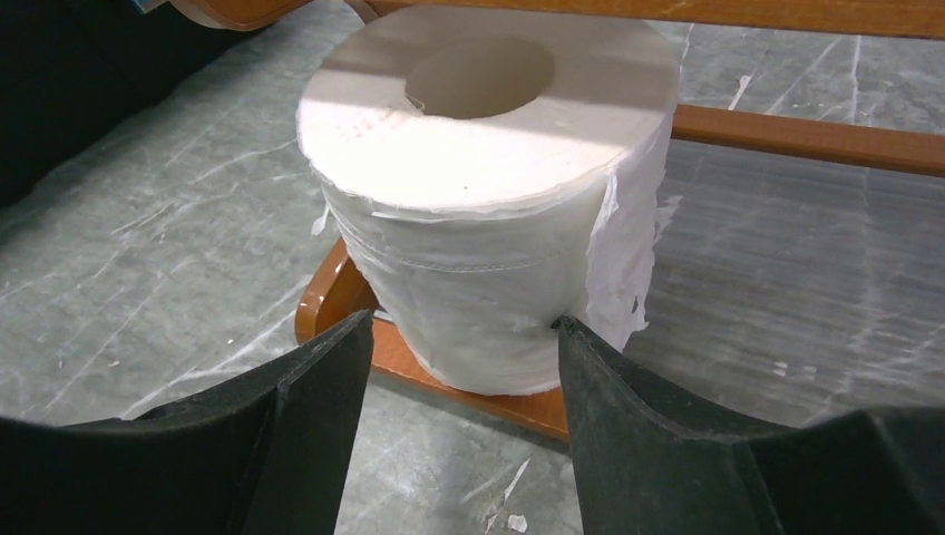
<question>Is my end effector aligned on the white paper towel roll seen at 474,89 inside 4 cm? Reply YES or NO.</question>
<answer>NO</answer>
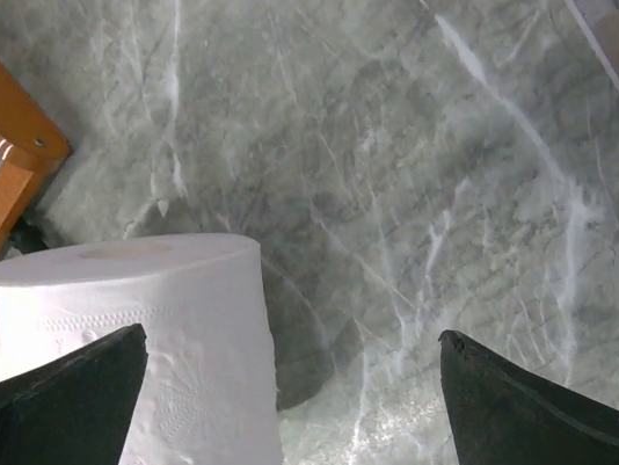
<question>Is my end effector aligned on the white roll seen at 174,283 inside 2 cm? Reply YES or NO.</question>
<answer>NO</answer>
